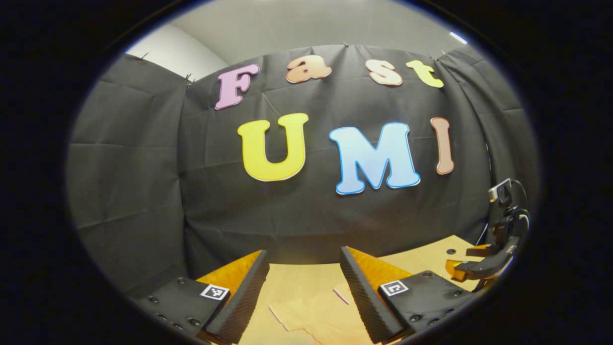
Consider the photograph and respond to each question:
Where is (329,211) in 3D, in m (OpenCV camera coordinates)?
(0.104, 0.196, 0.688)

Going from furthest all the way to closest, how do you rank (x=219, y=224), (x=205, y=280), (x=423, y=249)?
(x=219, y=224) → (x=423, y=249) → (x=205, y=280)

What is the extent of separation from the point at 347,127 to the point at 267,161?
456mm

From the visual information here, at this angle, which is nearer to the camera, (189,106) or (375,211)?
(375,211)

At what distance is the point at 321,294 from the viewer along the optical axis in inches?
16.86

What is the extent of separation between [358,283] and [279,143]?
2.574 ft

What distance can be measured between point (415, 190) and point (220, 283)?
824 mm

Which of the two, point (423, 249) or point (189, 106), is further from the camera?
point (189, 106)

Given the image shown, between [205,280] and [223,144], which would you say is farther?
[223,144]

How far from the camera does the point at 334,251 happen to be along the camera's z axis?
26.02 inches

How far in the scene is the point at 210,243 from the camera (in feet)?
2.450

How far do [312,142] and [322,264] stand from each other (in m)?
0.683

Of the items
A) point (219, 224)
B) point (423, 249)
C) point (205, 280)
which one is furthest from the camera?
point (219, 224)

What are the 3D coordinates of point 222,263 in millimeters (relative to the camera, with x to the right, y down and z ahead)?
(-515, 637, 728)

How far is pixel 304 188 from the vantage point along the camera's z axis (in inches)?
28.46

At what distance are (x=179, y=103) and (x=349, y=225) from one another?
1624 mm

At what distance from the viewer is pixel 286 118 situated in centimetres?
80.6

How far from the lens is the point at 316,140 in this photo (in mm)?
756

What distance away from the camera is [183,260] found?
0.623m

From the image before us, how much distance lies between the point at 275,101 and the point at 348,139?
50.9 cm

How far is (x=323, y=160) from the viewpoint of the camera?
0.734 meters

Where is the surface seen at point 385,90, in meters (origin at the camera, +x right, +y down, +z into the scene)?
(0.482, -0.569, 0.763)

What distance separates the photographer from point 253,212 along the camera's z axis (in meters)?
0.740
